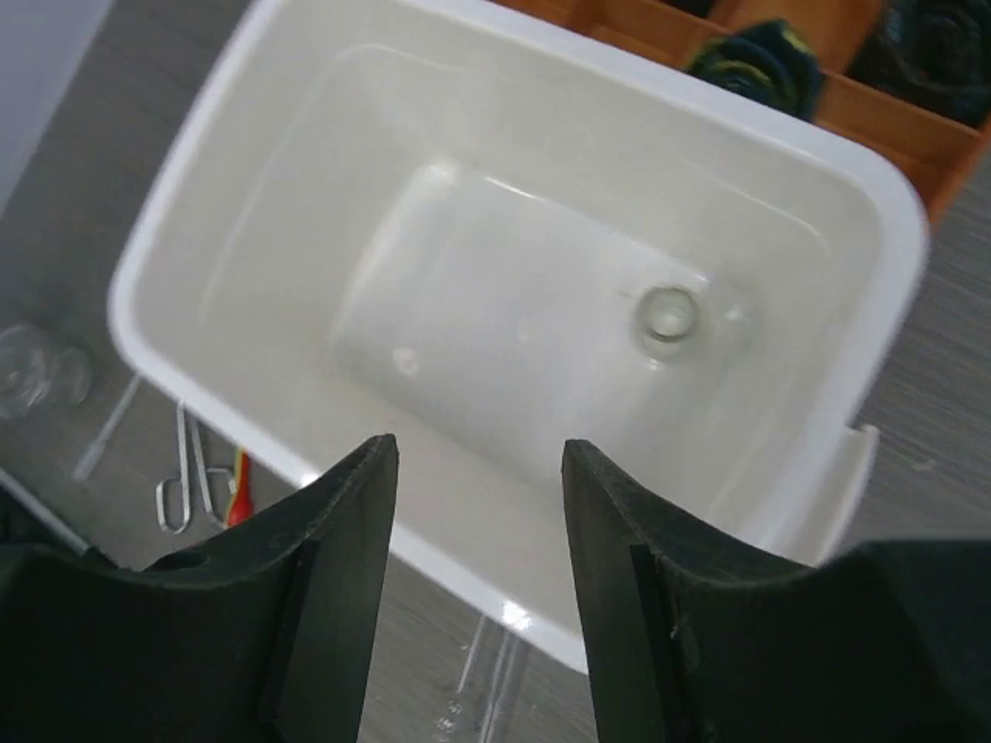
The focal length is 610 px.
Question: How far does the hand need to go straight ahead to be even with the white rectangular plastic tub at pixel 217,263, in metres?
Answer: approx. 0.194 metres

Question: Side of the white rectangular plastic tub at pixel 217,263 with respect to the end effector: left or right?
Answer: left

